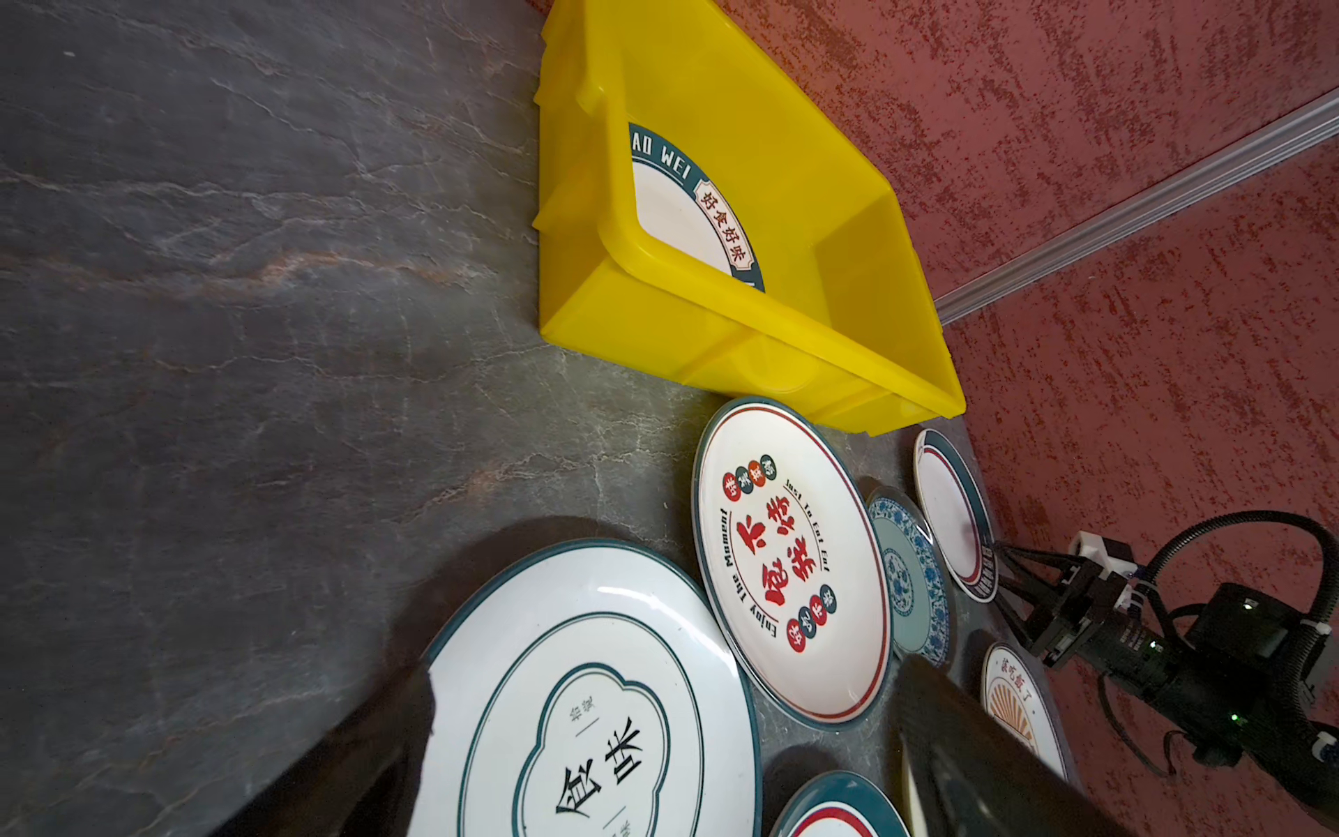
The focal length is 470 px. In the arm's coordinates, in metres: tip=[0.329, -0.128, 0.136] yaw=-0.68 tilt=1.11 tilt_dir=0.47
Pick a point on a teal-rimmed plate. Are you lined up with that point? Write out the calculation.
Teal-rimmed plate: pixel (839, 806)
Spot straight below the gripper: (460, 690)
Gap right in the picture ≈ 0.231 m
Gap up in the picture ≈ -0.059 m
Picture right, in the arm's axes = (cos(yaw), sin(yaw)) = (cos(-0.68), sin(-0.68)) = (0.778, -0.629)
Picture up, in the arm's axes = (-sin(yaw), cos(yaw)) = (0.629, 0.778)
Move = gap right × picture right + gap up × picture up = 0.231 × (0.778, -0.629) + (-0.059) × (0.629, 0.778) = (0.143, -0.191) m
New position = tip + move = (0.329, -0.128) + (0.143, -0.191) = (0.472, -0.319) m
Distance to move = √(0.143² + (-0.191)²) = 0.239 m
Lined up (within 0.02 m)? 0.239 ≥ 0.02, so no
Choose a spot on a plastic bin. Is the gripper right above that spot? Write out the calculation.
Plastic bin: pixel (830, 341)
Spot straight below the gripper: (460, 690)
Gap right in the picture ≈ 0.147 m
Gap up in the picture ≈ 0.163 m
Picture right, in the arm's axes = (cos(yaw), sin(yaw)) = (cos(-0.68), sin(-0.68)) = (0.778, -0.629)
Picture up, in the arm's axes = (-sin(yaw), cos(yaw)) = (0.629, 0.778)
Move = gap right × picture right + gap up × picture up = 0.147 × (0.778, -0.629) + 0.163 × (0.629, 0.778) = (0.217, 0.034) m
New position = tip + move = (0.329, -0.128) + (0.217, 0.034) = (0.546, -0.094) m
Distance to move = √(0.217² + 0.034²) = 0.220 m
Lined up (within 0.02 m)? 0.220 ≥ 0.02, so no
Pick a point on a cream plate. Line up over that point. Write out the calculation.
Cream plate: pixel (788, 550)
Spot straight below the gripper: (460, 690)
Gap right in the picture ≈ 0.210 m
Gap up in the picture ≈ 0.077 m
Picture right, in the arm's axes = (cos(yaw), sin(yaw)) = (cos(-0.68), sin(-0.68)) = (0.778, -0.629)
Picture up, in the arm's axes = (-sin(yaw), cos(yaw)) = (0.629, 0.778)
Move = gap right × picture right + gap up × picture up = 0.210 × (0.778, -0.629) + 0.077 × (0.629, 0.778) = (0.212, -0.072) m
New position = tip + move = (0.329, -0.128) + (0.212, -0.072) = (0.541, -0.200) m
Distance to move = √(0.212² + (-0.072)²) = 0.224 m
Lined up before the move (within 0.02 m)? 0.224 ≥ 0.02, so no
